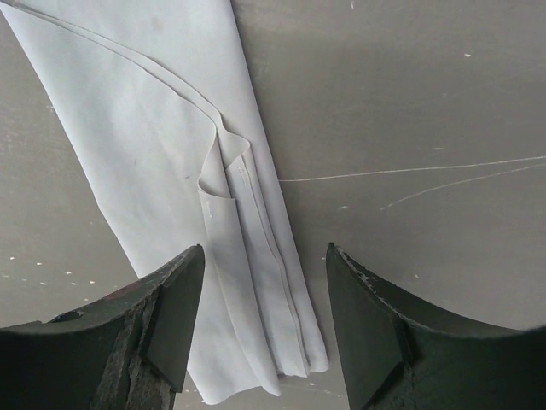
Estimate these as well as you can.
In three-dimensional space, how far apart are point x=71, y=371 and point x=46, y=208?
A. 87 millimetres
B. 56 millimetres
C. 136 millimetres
C.
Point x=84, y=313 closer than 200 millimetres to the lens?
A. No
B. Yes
B.
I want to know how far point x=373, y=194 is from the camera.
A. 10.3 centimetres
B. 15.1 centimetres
B.
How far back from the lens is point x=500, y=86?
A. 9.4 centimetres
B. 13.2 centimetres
B.
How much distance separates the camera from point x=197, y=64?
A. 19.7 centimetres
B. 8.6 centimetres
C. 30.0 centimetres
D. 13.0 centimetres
D.
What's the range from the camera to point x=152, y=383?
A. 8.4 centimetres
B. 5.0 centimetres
A.
